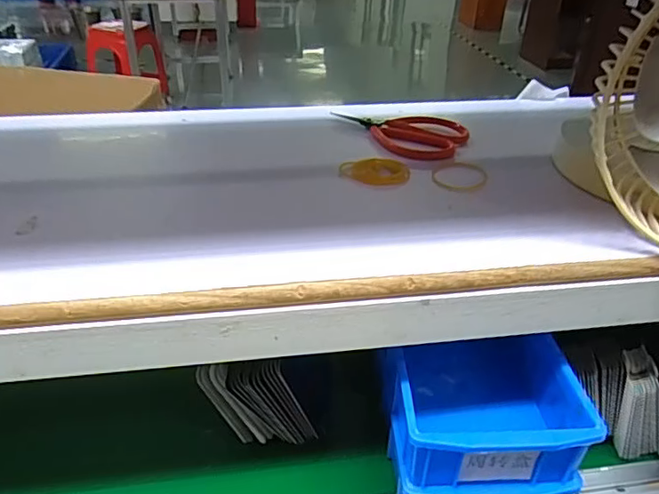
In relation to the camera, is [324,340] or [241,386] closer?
[324,340]

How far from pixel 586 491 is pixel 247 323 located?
355mm

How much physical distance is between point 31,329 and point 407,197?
26.9cm

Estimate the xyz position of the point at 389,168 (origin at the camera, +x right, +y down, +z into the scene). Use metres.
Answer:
(0.050, -0.065, 0.448)

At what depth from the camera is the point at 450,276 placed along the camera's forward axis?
338 mm

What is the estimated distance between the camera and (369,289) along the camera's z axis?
330 millimetres

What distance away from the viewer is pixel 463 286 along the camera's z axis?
341mm

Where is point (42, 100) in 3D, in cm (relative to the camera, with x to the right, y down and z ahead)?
(-84.3, -42.9, 159.7)

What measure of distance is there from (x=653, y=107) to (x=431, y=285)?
16.7 centimetres

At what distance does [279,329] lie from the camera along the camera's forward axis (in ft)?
1.103

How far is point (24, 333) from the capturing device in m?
0.310

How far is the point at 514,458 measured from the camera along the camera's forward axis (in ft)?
1.269

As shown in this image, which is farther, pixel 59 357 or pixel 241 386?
pixel 241 386

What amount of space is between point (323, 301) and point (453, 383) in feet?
0.679

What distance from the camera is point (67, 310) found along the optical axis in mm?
304

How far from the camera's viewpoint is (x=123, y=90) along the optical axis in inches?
57.25

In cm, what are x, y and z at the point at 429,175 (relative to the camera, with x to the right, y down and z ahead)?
(8.1, -5.8, 44.5)

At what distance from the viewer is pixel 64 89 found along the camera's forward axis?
5.078ft

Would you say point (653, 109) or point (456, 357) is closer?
point (653, 109)

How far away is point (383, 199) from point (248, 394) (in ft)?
0.635

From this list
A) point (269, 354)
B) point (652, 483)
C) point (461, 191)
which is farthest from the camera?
point (652, 483)

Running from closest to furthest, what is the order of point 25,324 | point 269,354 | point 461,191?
point 25,324 < point 269,354 < point 461,191

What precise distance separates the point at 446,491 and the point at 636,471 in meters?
0.222
